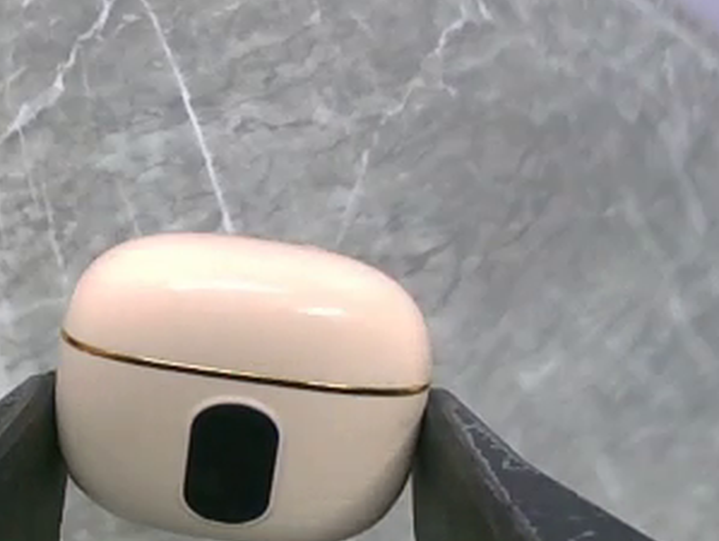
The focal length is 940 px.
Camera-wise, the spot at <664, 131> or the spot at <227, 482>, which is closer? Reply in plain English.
Depth-wise, of the spot at <664, 131> and the spot at <227, 482>, the nearer is the spot at <227, 482>.

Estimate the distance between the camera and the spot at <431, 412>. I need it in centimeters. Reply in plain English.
The distance between the lens and the spot at <431, 412> is 13.3 centimeters.

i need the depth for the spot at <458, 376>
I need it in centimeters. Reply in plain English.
The distance from the camera to the spot at <458, 376> is 39.6 centimeters.

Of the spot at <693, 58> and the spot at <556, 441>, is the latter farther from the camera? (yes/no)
No.

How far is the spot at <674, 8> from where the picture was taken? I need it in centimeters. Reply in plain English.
The z-distance from the camera to the spot at <674, 8> is 68.3 centimeters.

